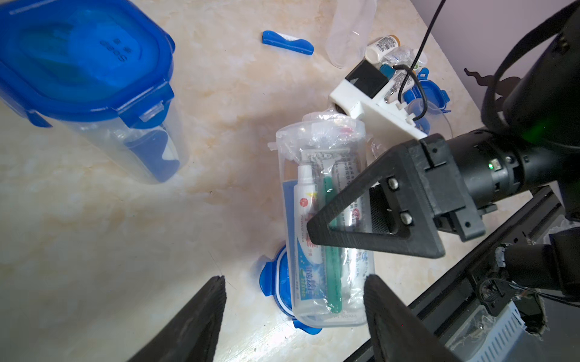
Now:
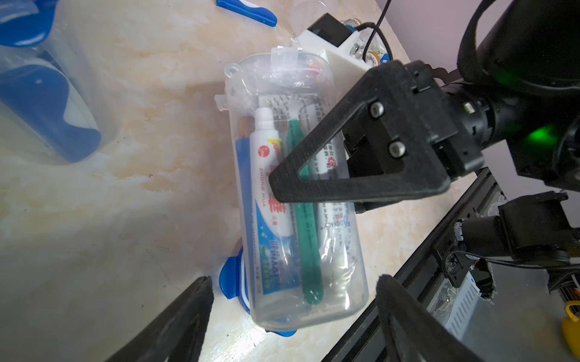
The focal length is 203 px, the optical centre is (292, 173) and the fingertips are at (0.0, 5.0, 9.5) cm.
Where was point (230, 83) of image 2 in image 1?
[280, 140]
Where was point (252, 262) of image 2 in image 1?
[294, 278]
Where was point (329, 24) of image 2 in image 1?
[365, 73]
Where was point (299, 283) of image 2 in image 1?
[325, 297]
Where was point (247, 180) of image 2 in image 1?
[291, 220]
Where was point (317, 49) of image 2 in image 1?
[353, 101]
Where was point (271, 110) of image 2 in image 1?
[310, 168]
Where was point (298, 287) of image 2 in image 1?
[325, 299]
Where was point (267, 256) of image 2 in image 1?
[304, 276]
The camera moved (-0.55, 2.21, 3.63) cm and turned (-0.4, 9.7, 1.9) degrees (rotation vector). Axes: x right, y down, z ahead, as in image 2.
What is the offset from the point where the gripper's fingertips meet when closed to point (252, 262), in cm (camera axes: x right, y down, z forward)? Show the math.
Match in image 1: (294, 278)
Lens distortion: small, but non-square pixels can throw off triangulation
Depth ~ 10.4 cm
Right of the camera ~ -2.1 cm
Down from the camera ~ 4.3 cm
From the fingertips = (right, down, depth) - fingertips = (-2.1, 4.3, 10.4) - (0.0, 5.0, 9.5) = (-2.1, -0.7, 0.9) cm
Would closing now pinch that exact spot? maybe
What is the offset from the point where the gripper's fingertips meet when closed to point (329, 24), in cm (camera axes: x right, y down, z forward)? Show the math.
Match in image 1: (365, 73)
Lens distortion: small
Corrected for the turn = (365, 73) rotated by (0.4, -9.7, -1.9) degrees = (325, 74)
Shift in y = 74 - 24 = 50 px
Pixels from centre = 74 - 173 = -99 px
Depth = (focal length * move down - pixels from centre * move ahead) / shift = (203 * 2.21 - (-99) * 3.63) / 50 = (448.63 - (-359.37)) / 50 = 808 / 50 = 16.2 cm
Right of the camera ~ 2.9 cm
Down from the camera ~ -11.1 cm
From the fingertips = (right, down, depth) - fingertips = (2.9, -11.1, 16.2) - (0.0, 5.0, 9.5) = (2.9, -16.1, 6.7) cm
Would closing now pinch that exact spot? no
